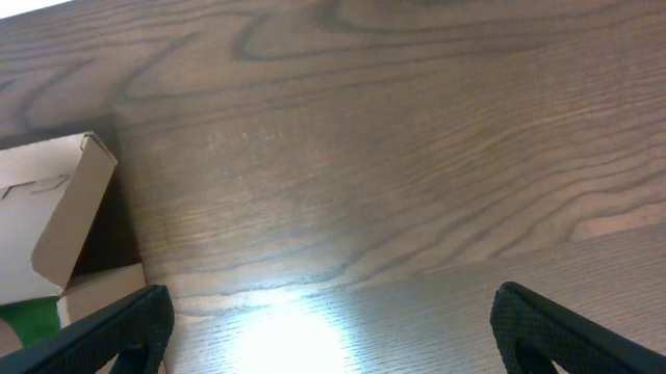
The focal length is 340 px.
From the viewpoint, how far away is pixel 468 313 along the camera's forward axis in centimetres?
33.3

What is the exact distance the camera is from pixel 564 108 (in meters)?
0.32

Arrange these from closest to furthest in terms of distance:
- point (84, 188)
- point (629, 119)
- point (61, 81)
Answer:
point (84, 188)
point (629, 119)
point (61, 81)

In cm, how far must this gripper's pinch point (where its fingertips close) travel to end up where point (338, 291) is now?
25.4

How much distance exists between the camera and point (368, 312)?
337mm

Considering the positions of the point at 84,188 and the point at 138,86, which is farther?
the point at 138,86

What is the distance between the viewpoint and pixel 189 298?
34.7cm

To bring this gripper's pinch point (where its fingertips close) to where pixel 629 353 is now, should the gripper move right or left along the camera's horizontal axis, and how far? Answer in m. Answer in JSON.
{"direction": "right", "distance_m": 0.050}

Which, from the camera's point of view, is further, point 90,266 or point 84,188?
point 90,266

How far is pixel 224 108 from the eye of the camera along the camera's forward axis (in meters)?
0.34

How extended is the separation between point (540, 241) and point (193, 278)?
35.0 cm

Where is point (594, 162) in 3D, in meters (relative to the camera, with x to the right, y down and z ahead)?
(0.257, -0.022, 0.324)

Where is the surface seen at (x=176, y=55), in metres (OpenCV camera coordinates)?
(-0.157, -0.133, 0.342)

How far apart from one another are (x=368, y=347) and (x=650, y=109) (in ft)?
1.17

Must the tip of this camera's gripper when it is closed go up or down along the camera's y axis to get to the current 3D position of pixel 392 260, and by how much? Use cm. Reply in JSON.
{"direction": "down", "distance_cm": 3.9}

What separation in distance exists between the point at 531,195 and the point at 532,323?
0.29m

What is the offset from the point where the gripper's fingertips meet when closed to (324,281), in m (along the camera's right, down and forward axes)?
(-0.006, 0.061, 0.244)

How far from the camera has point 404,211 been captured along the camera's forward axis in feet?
1.09

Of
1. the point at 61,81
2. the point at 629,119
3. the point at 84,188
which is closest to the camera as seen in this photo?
the point at 84,188

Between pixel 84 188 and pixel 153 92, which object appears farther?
pixel 153 92

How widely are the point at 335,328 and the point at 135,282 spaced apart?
0.667 ft

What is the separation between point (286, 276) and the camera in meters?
0.34

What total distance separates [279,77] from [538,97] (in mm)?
254

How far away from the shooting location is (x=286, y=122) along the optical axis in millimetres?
338

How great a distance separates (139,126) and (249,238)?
0.16 m

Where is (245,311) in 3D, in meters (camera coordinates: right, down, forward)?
(-0.087, 0.128, 0.344)

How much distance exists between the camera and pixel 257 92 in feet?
1.11
